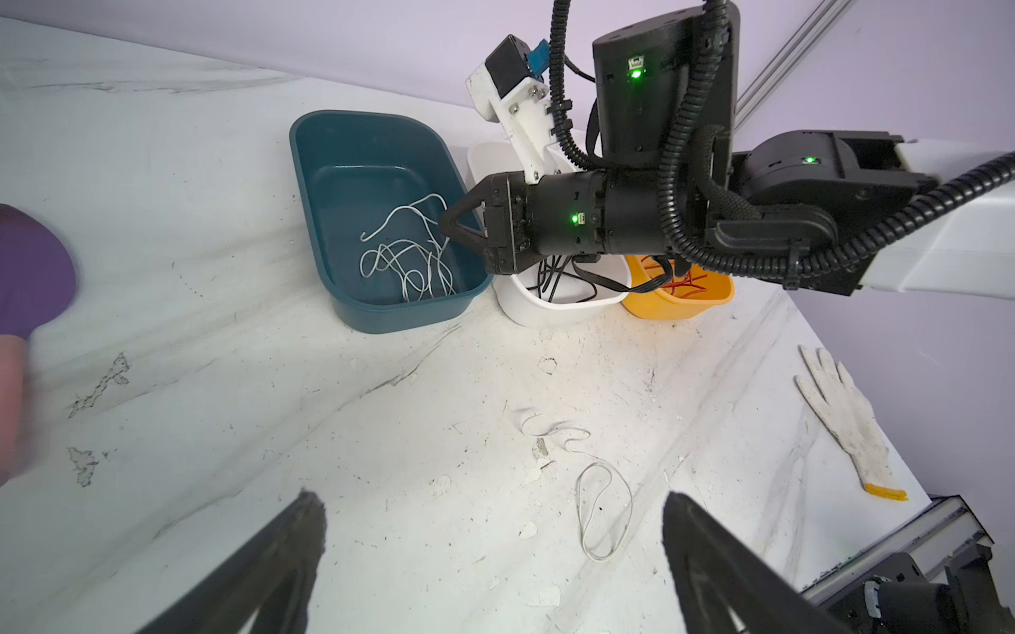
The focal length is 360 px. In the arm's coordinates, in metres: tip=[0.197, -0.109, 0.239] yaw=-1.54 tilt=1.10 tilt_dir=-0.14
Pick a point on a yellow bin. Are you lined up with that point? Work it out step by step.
Yellow bin: pixel (674, 302)
Spot straight below the gripper: (398, 557)
Offset right in the image: about 0.287 m
Offset up in the image: about 0.245 m
Image right, in the arm's axes = (cos(yaw), sin(yaw)) = (cos(-1.54), sin(-1.54)) = (0.031, -1.000)
Image up, in the arm's axes = (-sin(yaw), cos(yaw)) = (1.000, 0.031)
Move = offset right * image right + offset up * image up = 0.287 * (0.031, -1.000) + 0.245 * (1.000, 0.031) = (0.254, -0.279) m
Target = tip + move = (0.197, -0.109) + (0.254, -0.279) = (0.451, -0.388) m
Length of the move = sqrt(0.254^2 + (-0.279)^2) = 0.377 m
Lined up (within 0.02 m)? 0.377 >= 0.02, so no
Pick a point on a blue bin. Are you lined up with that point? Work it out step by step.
Blue bin: pixel (371, 161)
Spot straight below the gripper: (398, 557)
Offset right in the image: about -0.093 m
Offset up in the image: about 0.384 m
Image right, in the arm's axes = (cos(yaw), sin(yaw)) = (cos(-1.54), sin(-1.54)) = (0.031, -1.000)
Image up, in the arm's axes = (-sin(yaw), cos(yaw)) = (1.000, 0.031)
Move = offset right * image right + offset up * image up = -0.093 * (0.031, -1.000) + 0.384 * (1.000, 0.031) = (0.381, 0.105) m
Target = tip + move = (0.197, -0.109) + (0.381, 0.105) = (0.578, -0.004) m
Length of the move = sqrt(0.381^2 + 0.105^2) = 0.395 m
Lined up (within 0.02 m)? 0.395 >= 0.02, so no
